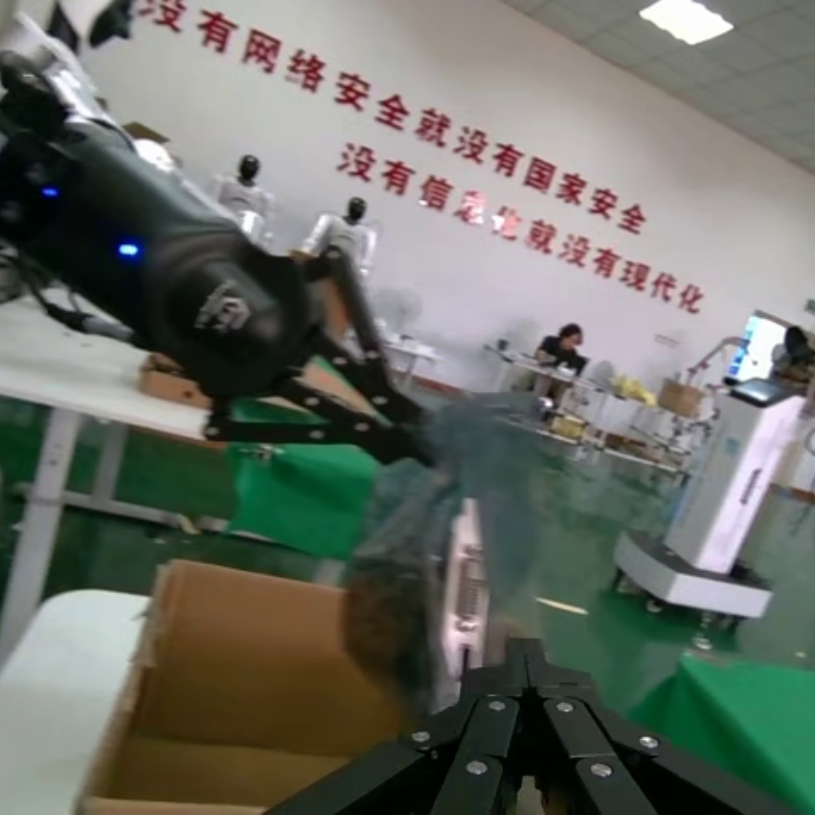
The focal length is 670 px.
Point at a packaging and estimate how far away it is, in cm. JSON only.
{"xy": [680, 399], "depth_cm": 632.3}
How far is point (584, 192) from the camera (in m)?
6.657
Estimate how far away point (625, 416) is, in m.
6.606
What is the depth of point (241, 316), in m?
0.311
